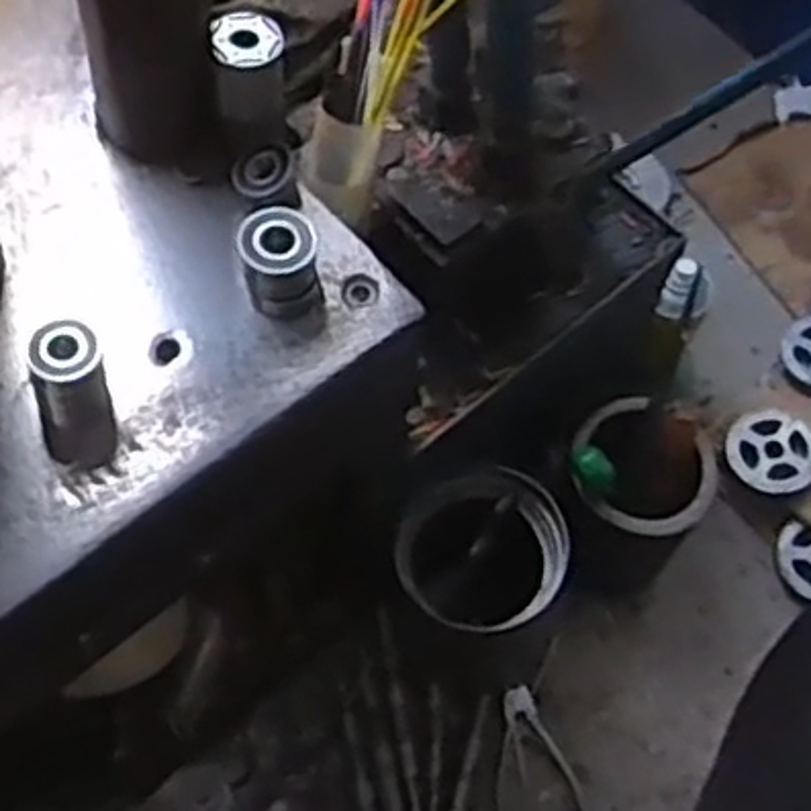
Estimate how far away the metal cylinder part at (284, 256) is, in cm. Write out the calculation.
Opposite edges: (280, 206), (280, 320)
Real size ≈ 5.8 cm
Size in the image = 320 - 206 = 114 px
Focal length ≈ 1210 px
Distance = focal length * real size / size in the image = 1210 * 5.8 / 114 = 61.6 cm
